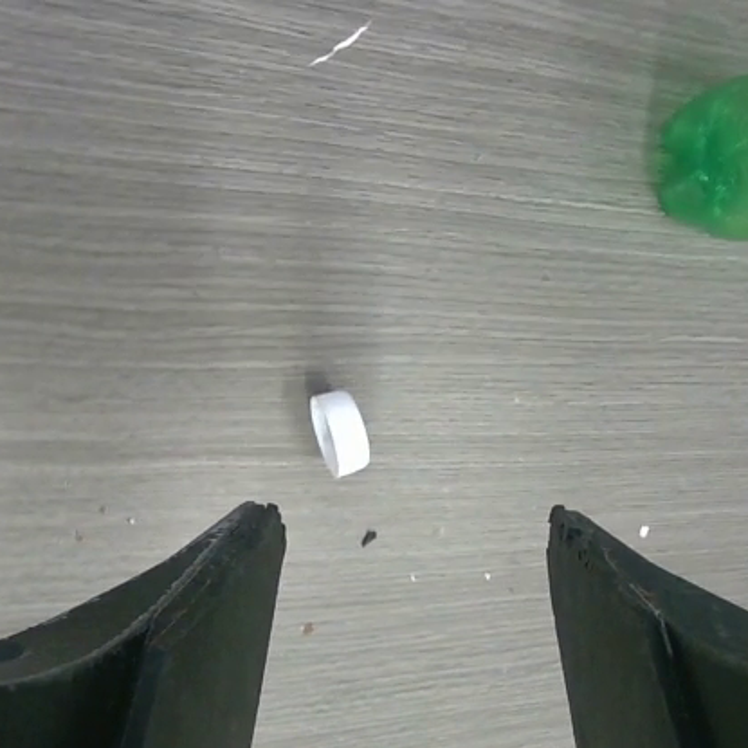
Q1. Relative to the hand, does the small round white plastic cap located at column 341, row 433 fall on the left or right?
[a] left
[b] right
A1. [a] left

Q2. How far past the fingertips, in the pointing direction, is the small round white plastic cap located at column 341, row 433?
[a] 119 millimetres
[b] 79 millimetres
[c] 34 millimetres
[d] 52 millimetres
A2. [b] 79 millimetres

